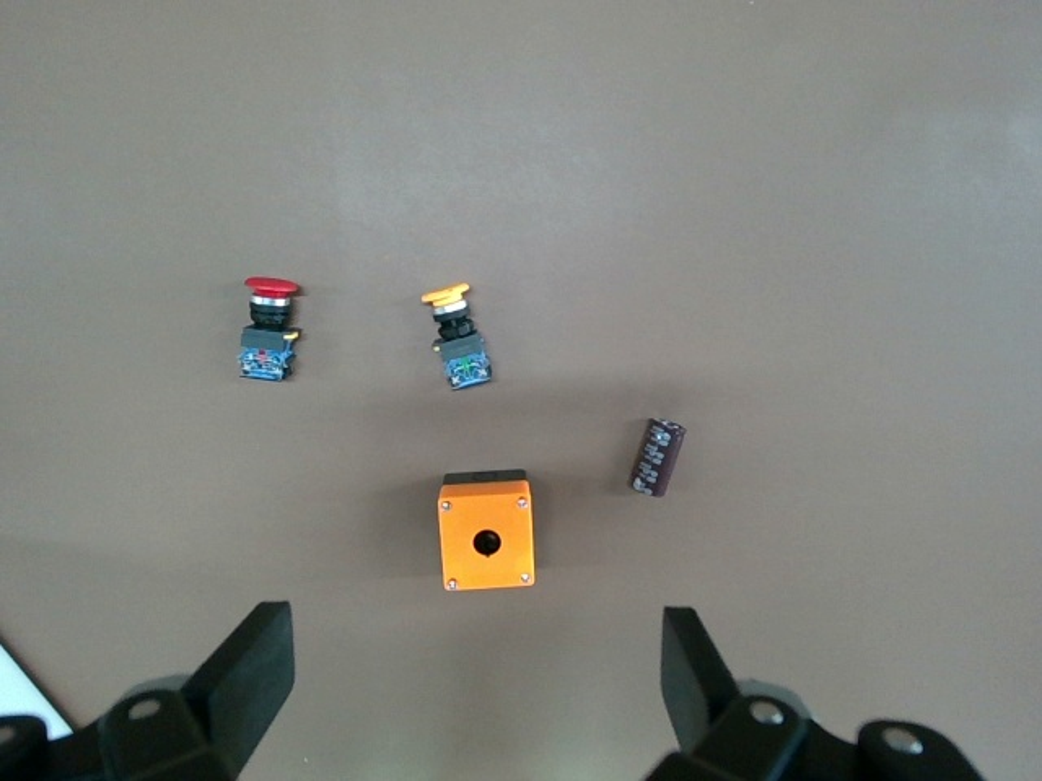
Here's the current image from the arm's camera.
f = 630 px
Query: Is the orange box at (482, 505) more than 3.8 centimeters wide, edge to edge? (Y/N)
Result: Y
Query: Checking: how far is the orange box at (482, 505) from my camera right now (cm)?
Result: Somewhere near 49.0 centimeters.
